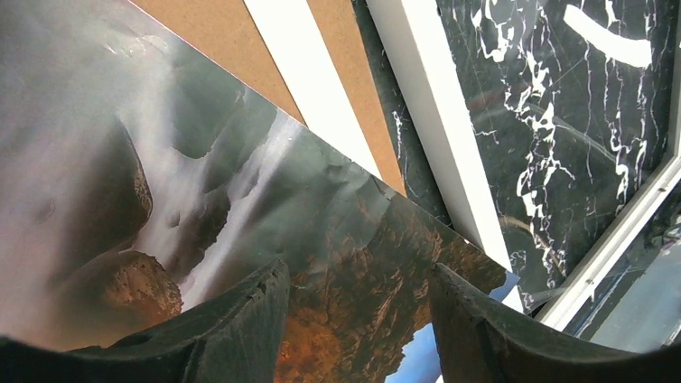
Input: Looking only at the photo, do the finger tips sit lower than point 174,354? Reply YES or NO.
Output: NO.
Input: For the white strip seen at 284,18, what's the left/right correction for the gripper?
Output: For the white strip seen at 284,18: 3.0 centimeters to the left.
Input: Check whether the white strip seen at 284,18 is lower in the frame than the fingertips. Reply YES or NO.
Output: NO.
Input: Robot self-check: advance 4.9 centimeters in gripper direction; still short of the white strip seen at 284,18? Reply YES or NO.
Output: YES
